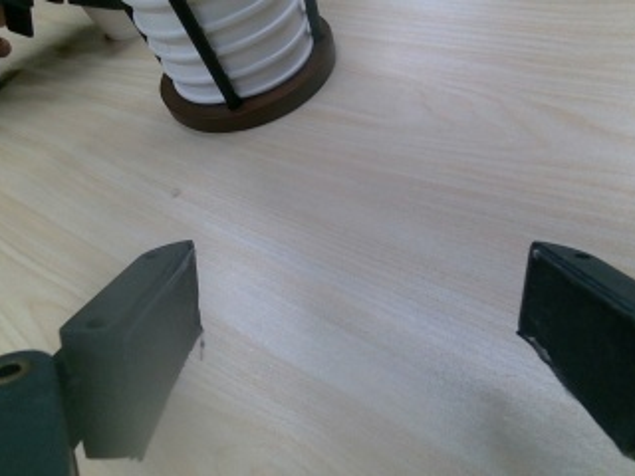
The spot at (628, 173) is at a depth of 6 inches.
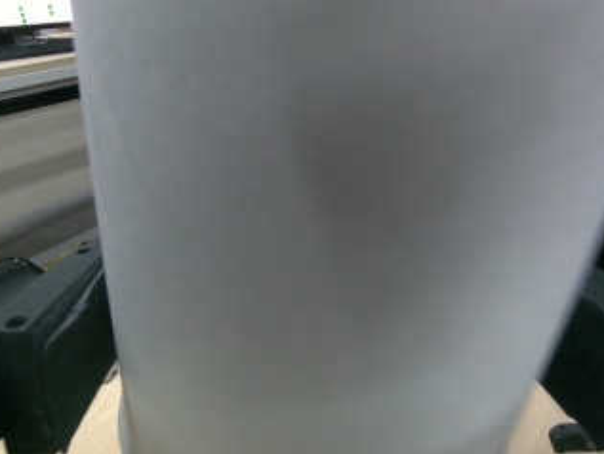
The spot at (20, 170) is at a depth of 53 inches.
